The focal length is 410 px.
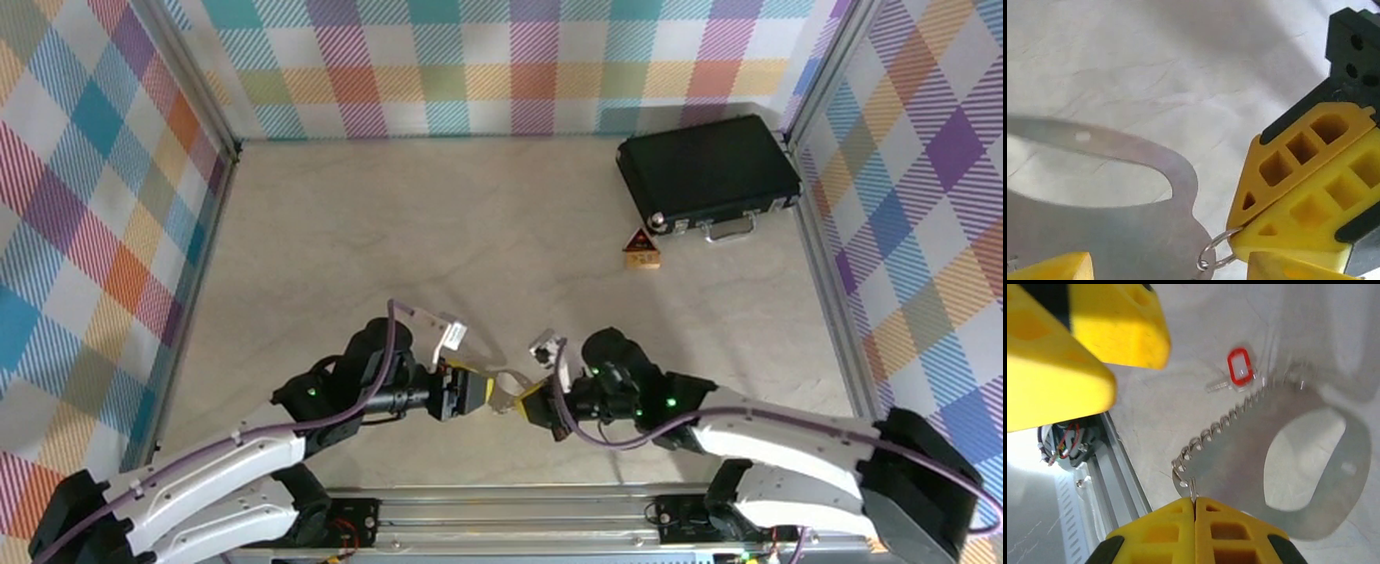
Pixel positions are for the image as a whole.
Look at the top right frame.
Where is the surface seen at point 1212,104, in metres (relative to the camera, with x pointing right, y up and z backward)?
(0.014, 0.028, -0.318)

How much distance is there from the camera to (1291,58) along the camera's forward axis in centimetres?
40.8

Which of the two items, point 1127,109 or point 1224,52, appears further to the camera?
point 1224,52

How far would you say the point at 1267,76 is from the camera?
0.374 meters

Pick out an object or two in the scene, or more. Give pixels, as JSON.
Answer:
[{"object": "keyring", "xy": [1078, 202]}]

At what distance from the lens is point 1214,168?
30.0 centimetres

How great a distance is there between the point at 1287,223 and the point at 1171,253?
0.043m

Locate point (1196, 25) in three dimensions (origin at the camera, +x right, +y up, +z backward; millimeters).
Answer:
(2, 95, -334)

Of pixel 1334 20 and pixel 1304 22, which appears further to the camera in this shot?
pixel 1304 22

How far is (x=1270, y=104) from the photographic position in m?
0.365

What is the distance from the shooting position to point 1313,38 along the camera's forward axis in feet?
1.474

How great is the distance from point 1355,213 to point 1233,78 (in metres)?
0.228

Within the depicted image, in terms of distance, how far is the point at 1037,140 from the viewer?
8.76 inches

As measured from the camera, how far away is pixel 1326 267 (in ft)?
0.430

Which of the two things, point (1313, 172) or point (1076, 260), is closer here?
point (1076, 260)

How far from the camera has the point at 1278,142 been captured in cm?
14.8

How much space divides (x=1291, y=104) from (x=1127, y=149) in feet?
0.611

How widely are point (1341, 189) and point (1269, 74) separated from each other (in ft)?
0.839
